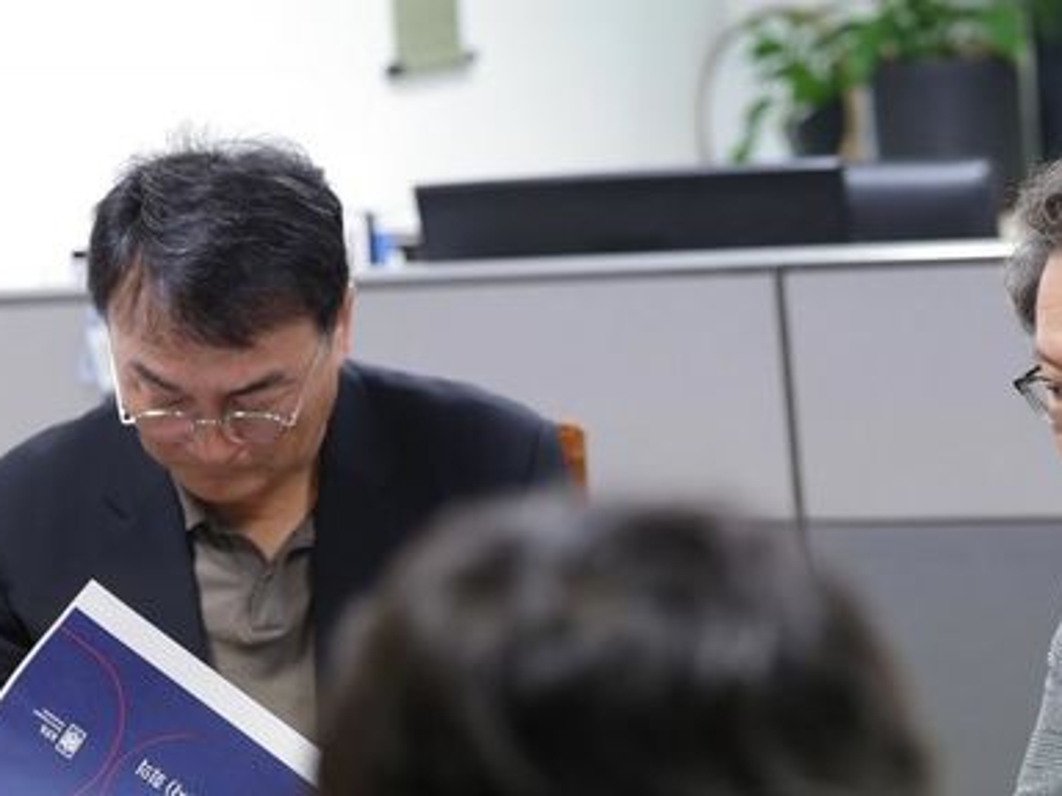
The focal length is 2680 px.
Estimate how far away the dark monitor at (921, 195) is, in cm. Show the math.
Endpoints: (846, 204), (999, 199)
Real size ~ 22.2 cm
Size in pixels = sqrt((999 - 846)**2 + (204 - 199)**2) = 153 px
Distance = focal length * real size / size in pixels = 2680 * 22.2 / 153 = 388.9 cm
